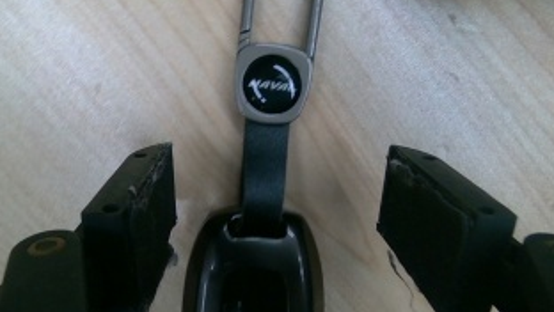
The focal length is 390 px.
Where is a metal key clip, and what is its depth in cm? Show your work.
Position in the image: (272, 66)
Endpoints: (240, 38), (315, 47)
Size in the image = √((315 - 240)² + (47 - 38)²) = 76 px
True size ≈ 2.1 cm
Depth = focal length · true size / size in the image = 390 · 2.1 / 76 = 10.8 cm
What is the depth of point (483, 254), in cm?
6.7
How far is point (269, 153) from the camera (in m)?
0.09
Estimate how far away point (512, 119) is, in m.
0.12
